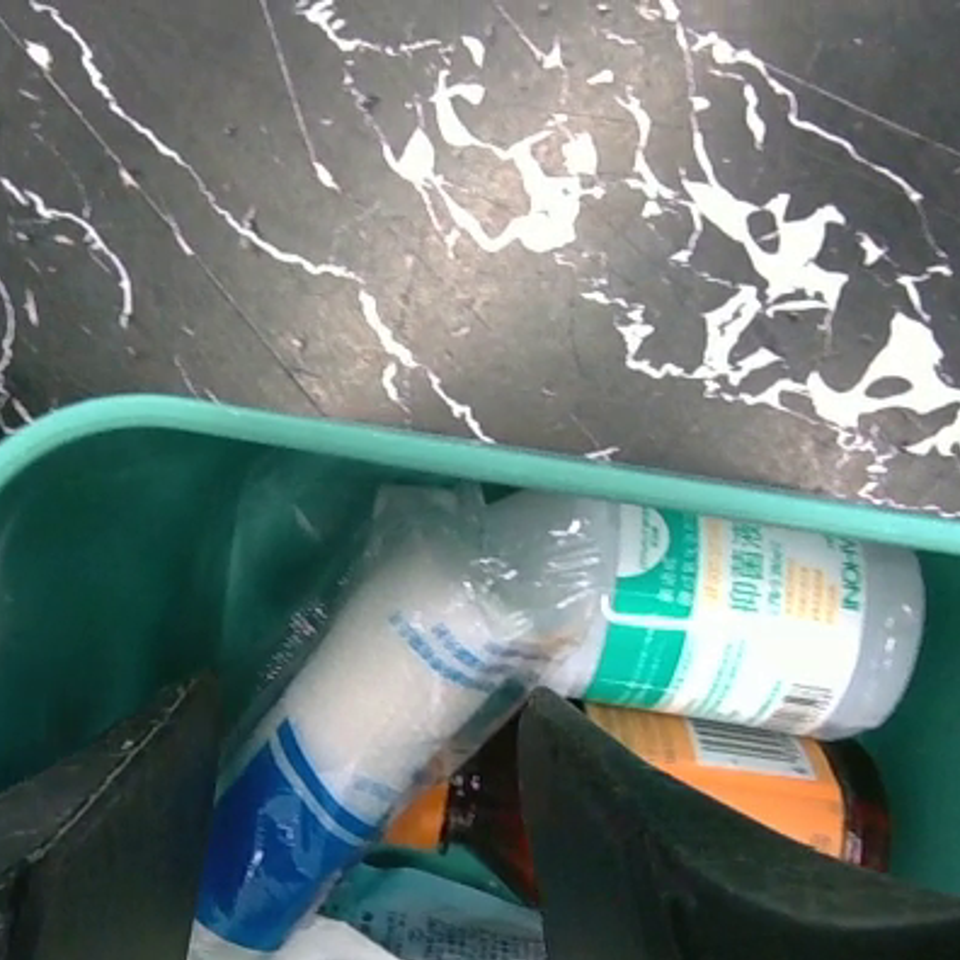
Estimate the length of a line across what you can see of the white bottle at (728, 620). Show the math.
Real span ~ 5.5 cm
Edge pixels: (608, 601), (916, 651)
Span in pixels = sqrt((916 - 608)**2 + (651 - 601)**2) = 312 px
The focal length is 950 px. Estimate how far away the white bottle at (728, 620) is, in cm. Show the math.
Depth = focal length * real span / span in pixels = 950 * 5.5 / 312 = 16.7 cm
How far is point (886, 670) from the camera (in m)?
0.166
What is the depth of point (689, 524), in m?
0.167
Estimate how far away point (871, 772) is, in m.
0.181
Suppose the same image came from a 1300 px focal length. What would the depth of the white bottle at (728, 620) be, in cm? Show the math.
Depth = focal length * real span / span in pixels = 1300 * 5.5 / 312 = 22.9 cm
